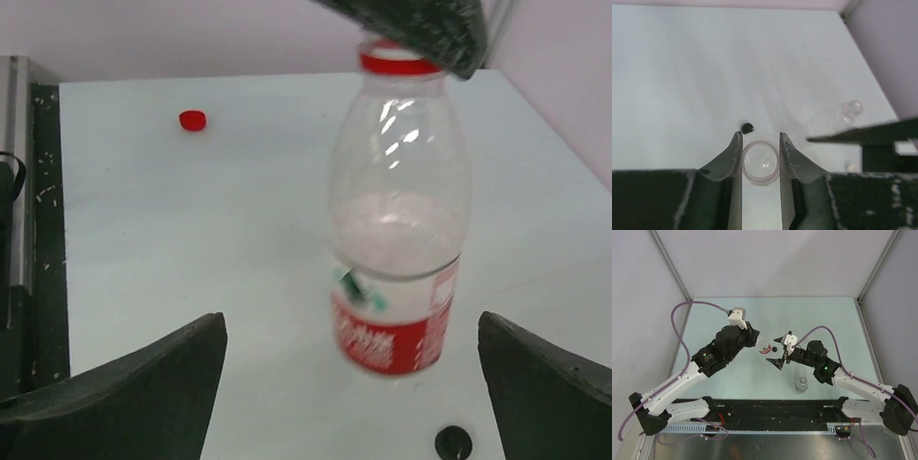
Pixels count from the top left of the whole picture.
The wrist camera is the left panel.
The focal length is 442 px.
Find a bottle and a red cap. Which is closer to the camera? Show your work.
Bottle: pixel (351, 327), depth ≈ 19.9 cm
Red cap: pixel (193, 119), depth ≈ 55.1 cm
Comparison: 19.9 < 55.1
Closer: bottle
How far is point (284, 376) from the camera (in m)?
0.39
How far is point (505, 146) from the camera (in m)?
0.66
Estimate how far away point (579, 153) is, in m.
0.68
